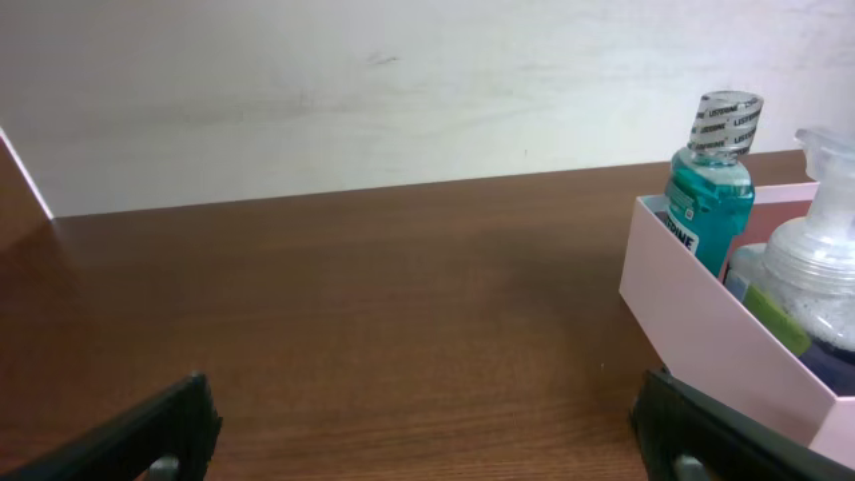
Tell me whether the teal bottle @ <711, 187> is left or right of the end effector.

Looks like right.

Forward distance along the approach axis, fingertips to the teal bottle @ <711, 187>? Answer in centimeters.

That'd be 17.2 cm.

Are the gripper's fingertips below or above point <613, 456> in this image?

In the image, the gripper's fingertips are above point <613, 456>.

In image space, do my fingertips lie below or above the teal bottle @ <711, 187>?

In the photo, the fingertips are below the teal bottle @ <711, 187>.

